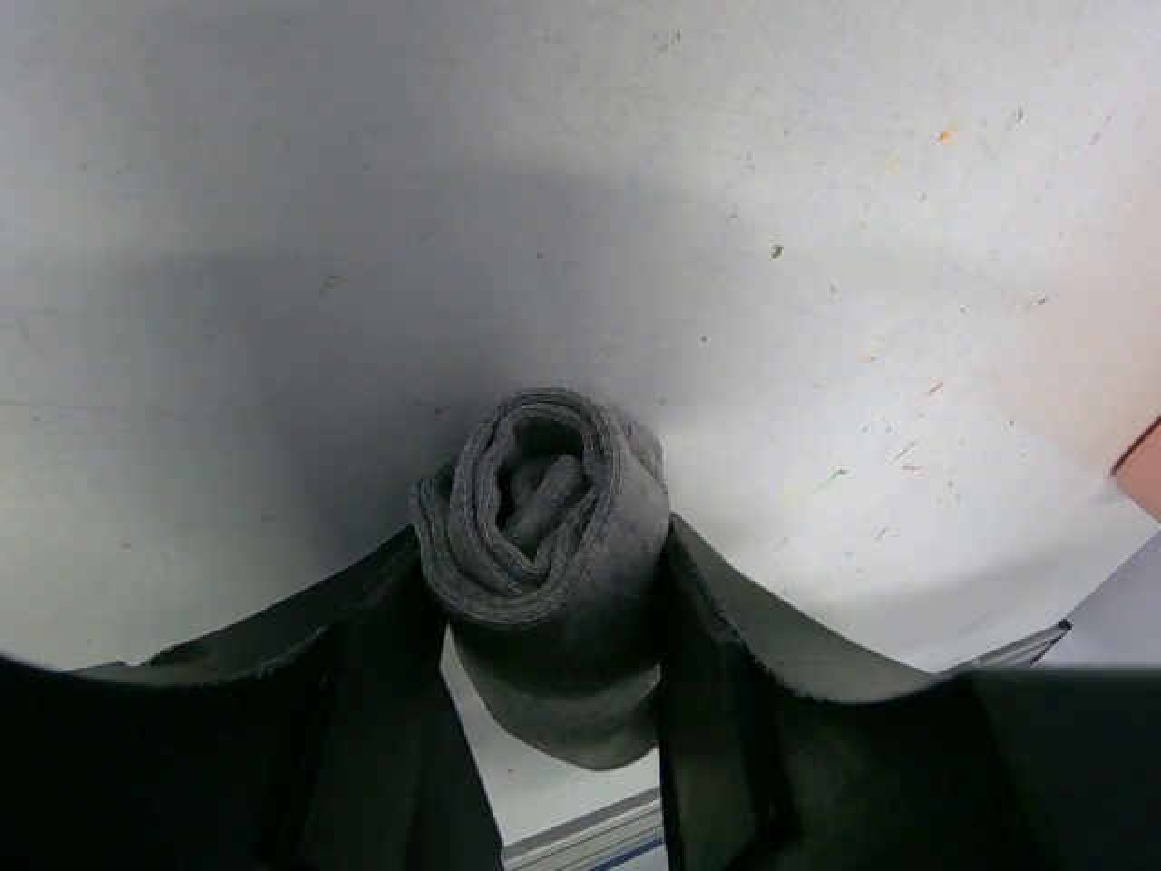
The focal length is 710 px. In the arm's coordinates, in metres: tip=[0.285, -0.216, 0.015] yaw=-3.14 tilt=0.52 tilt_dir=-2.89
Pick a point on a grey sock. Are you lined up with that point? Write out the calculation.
Grey sock: pixel (541, 527)
Where the gripper would land: (549, 524)
Error right in the image ≈ -0.009 m
Error up in the image ≈ 0.022 m
Image right, in the arm's axes = (cos(yaw), sin(yaw)) = (cos(-3.14), sin(-3.14)) = (-1.000, -0.002)
Image up, in the arm's axes = (-sin(yaw), cos(yaw)) = (0.002, -1.000)
Move = error right * image right + error up * image up = -0.009 * (-1.000, -0.002) + 0.022 * (0.002, -1.000) = (0.009, -0.022) m
Goal = tip + move = (0.285, -0.216) + (0.009, -0.022) = (0.294, -0.238) m
Length of the move = sqrt(0.009^2 + (-0.022)^2) = 0.024 m
Lined up (within 0.02 m)? 0.024 >= 0.02, so no
